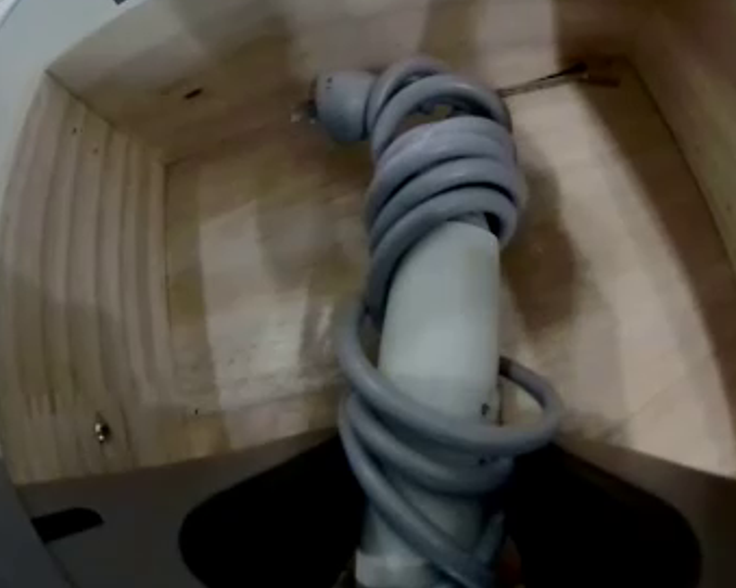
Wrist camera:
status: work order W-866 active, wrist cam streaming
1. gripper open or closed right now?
Can't tell for sure from this view
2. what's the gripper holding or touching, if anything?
It looks to be holding or touching a pale handle-like object with a grey cord wrapped around it.
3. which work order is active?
The active work order is W-866.
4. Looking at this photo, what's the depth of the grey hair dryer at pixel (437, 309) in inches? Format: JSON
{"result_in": 3.4}
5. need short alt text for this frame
Cord-wrapped pale appliance over a wooden drawer
